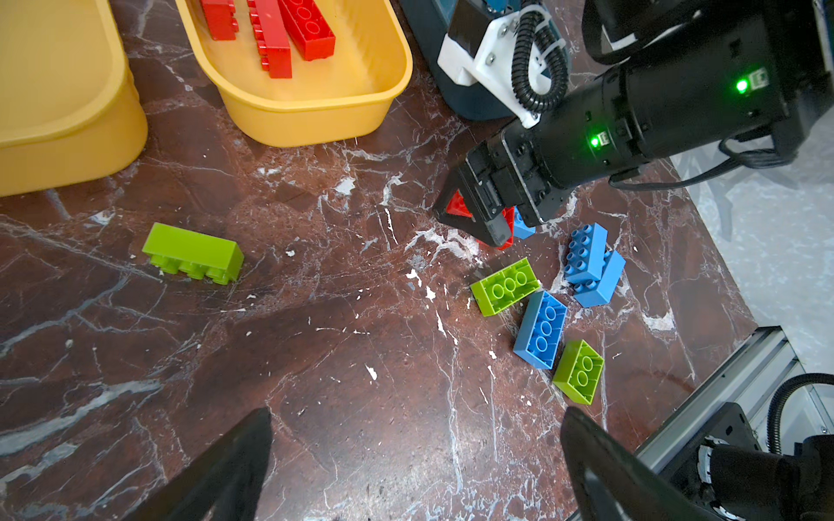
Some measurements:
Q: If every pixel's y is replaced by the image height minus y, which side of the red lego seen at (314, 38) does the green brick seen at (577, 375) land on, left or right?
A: right
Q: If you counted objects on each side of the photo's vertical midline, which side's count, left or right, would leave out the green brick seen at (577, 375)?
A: left
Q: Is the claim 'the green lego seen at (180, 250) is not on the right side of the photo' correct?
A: yes
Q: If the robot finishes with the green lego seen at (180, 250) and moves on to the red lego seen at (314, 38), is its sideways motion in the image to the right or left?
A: right
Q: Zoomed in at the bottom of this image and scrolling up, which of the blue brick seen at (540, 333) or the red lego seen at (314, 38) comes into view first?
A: the blue brick
